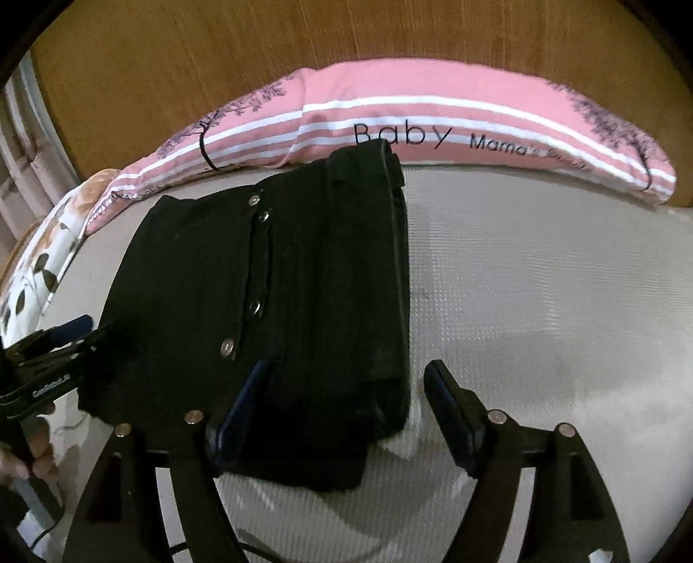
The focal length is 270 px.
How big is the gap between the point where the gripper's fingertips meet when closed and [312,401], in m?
0.03

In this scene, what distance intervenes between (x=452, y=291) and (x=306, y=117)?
21.1 cm

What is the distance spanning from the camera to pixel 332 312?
114mm

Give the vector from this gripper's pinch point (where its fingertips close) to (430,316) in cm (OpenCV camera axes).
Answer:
(4.6, -2.5, 1.1)

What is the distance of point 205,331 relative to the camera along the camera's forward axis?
0.14m

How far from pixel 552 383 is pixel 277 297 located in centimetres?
15.4

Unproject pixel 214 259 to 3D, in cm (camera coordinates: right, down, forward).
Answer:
(-8.3, -2.2, 15.7)

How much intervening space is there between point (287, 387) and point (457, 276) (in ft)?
0.38

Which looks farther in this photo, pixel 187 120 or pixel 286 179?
pixel 187 120

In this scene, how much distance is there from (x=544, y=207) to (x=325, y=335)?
0.729ft

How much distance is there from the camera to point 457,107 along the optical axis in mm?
186

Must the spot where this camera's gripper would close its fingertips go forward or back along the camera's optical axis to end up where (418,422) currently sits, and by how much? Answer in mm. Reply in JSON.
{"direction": "back", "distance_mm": 20}

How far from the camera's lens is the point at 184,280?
0.16 metres

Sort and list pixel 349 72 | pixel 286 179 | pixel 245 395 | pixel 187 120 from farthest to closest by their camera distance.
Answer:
pixel 187 120 → pixel 349 72 → pixel 286 179 → pixel 245 395

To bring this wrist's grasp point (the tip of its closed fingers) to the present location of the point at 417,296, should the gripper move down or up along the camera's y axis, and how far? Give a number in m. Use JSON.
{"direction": "up", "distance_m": 0.036}

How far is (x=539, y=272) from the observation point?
0.14 m

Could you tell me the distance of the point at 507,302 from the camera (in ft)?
0.45

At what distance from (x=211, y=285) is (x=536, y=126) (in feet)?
1.04

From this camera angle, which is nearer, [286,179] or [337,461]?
[337,461]

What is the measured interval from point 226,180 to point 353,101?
0.16m

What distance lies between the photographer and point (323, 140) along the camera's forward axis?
0.765ft

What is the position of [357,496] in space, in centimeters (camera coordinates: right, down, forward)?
(0.6, 8.8, 9.2)

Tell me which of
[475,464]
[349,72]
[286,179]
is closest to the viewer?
[475,464]

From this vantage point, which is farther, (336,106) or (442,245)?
(336,106)

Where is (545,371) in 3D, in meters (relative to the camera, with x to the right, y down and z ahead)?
(0.109, 0.042, 0.110)

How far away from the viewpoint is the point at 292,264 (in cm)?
13.3

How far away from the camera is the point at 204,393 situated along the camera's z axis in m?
0.12
